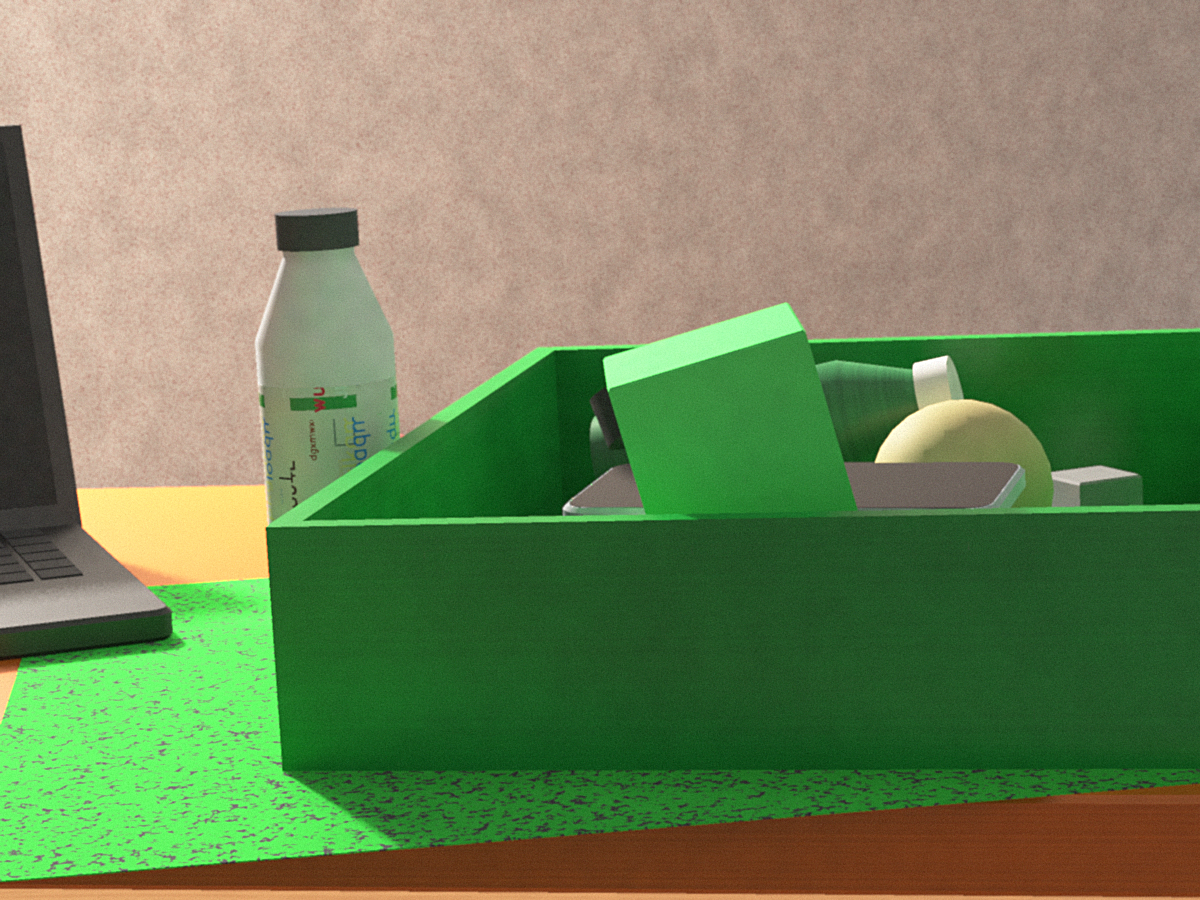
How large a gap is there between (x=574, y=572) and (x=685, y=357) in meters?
0.080

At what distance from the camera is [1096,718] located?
0.892 meters

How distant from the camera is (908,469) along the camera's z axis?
1049 millimetres

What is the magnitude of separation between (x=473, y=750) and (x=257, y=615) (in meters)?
0.258

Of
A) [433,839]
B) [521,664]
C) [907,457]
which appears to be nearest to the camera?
[433,839]

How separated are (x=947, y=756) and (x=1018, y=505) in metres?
0.232

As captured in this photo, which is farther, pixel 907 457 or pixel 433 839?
pixel 907 457

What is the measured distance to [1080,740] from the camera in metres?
0.894

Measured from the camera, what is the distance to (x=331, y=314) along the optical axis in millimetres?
1117

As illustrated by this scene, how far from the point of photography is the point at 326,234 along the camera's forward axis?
3.670ft

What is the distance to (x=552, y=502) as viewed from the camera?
1296 mm

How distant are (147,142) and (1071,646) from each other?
374.8 cm

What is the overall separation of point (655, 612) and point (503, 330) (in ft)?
13.328

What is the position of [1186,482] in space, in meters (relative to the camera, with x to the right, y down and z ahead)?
(0.238, 0.013, 1.267)

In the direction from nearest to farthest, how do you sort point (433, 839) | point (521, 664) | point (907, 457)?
point (433, 839) < point (521, 664) < point (907, 457)

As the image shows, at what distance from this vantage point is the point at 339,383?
111.7 cm

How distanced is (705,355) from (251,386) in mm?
3771

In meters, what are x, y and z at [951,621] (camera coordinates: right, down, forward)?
(0.101, 0.049, 0.895)

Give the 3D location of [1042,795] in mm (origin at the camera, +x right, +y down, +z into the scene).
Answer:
(124, 97, 871)

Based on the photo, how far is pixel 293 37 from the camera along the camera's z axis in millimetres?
4662

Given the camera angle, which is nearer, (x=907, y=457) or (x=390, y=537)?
(x=390, y=537)

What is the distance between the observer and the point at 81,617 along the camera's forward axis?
44.22 inches
